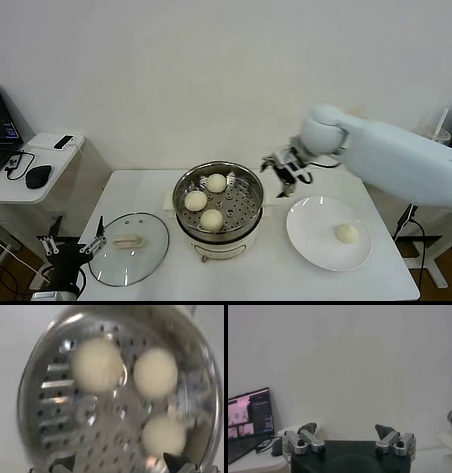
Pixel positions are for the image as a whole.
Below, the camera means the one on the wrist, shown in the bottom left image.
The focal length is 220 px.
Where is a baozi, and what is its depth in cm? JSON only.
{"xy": [99, 363], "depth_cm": 29.1}
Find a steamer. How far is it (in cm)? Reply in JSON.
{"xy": [32, 409], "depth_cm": 29.5}
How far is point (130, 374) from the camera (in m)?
0.356
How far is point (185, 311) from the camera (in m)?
0.583
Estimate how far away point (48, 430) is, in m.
0.304
